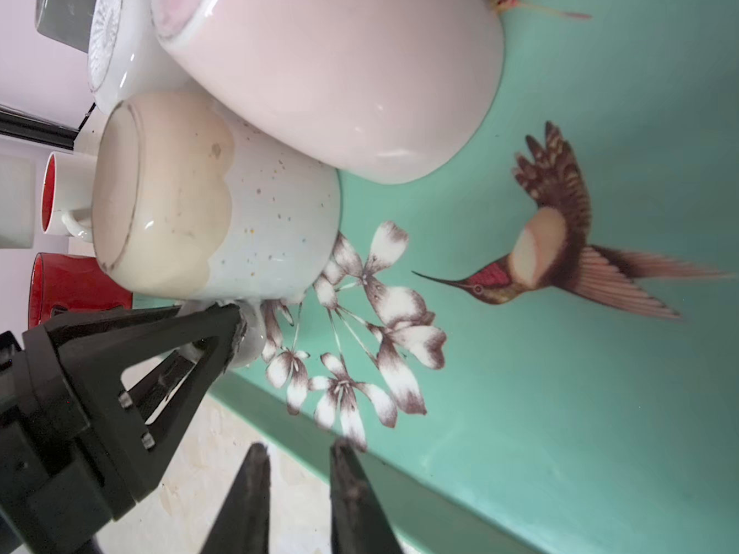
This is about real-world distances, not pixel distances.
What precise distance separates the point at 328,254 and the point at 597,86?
121 millimetres

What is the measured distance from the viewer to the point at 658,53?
4.81 inches

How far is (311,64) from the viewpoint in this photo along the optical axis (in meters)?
0.100

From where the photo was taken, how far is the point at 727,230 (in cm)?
11.5

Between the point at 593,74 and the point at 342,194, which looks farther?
the point at 342,194

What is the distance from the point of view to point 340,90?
0.110 m

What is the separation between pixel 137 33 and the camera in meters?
0.173

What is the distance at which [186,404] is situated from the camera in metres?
0.166

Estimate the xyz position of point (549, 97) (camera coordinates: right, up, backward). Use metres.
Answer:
(0.060, 0.058, -0.139)

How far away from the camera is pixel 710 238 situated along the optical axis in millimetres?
116

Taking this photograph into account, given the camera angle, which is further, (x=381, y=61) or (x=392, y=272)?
(x=392, y=272)

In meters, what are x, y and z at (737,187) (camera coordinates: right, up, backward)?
(0.091, 0.022, -0.114)

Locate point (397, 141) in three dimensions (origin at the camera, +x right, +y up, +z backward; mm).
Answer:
(9, 46, -135)

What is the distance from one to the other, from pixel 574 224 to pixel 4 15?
26.58 inches

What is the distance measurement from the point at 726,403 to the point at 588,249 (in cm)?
4.6

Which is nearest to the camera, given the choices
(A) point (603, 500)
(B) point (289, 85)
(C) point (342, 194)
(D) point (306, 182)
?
(B) point (289, 85)

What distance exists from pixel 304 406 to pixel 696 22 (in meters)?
0.202

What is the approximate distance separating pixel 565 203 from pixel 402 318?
0.238ft

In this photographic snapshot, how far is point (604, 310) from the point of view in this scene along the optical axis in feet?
0.423

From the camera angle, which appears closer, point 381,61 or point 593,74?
point 381,61

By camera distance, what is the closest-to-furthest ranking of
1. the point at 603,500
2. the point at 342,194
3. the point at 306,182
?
the point at 603,500, the point at 306,182, the point at 342,194

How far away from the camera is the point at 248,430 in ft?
0.783
